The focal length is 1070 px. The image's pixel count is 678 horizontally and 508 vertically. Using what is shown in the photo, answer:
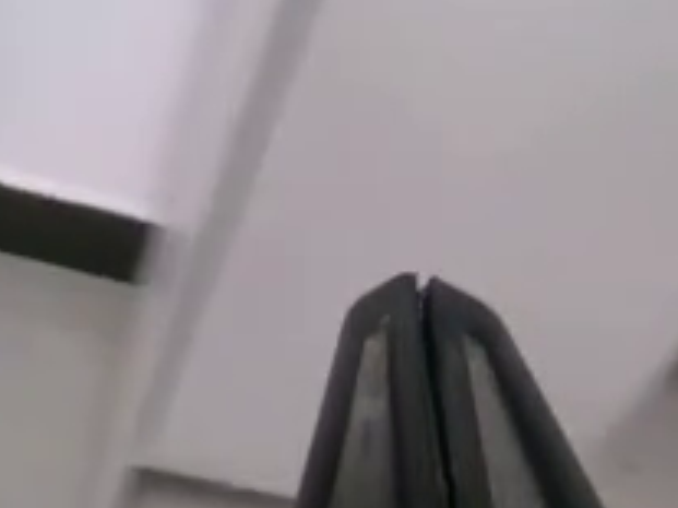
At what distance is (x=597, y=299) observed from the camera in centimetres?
56.7

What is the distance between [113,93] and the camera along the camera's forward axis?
0.786 meters

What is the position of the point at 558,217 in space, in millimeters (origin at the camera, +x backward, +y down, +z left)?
(-529, -17, -107)

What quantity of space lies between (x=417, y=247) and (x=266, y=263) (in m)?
0.075

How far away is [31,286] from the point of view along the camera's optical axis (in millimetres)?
952

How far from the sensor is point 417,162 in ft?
1.635

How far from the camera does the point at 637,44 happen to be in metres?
0.475

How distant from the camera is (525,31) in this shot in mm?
463

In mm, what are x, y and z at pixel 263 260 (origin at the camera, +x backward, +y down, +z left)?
(-522, 4, 38)

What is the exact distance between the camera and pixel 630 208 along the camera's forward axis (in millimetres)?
532

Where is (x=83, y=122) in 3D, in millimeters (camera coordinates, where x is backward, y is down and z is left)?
(-796, -95, 190)

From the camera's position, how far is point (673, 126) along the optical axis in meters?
0.505

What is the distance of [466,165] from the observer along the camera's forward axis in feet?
1.647

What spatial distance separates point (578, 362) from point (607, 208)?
10.6 cm
